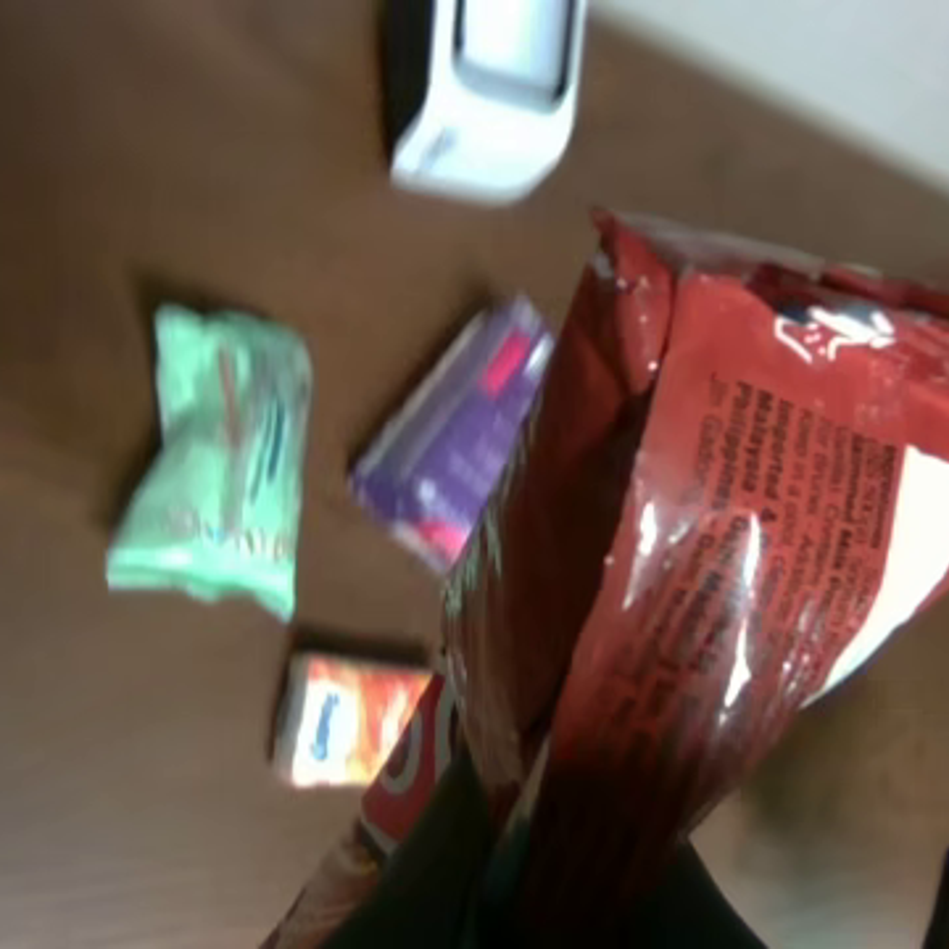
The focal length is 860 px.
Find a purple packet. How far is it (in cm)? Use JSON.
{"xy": [428, 470], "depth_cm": 38.3}
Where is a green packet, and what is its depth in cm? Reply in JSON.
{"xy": [204, 541], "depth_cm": 33.9}
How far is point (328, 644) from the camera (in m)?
0.40
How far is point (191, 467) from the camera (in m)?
0.34
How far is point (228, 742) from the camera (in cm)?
36.6
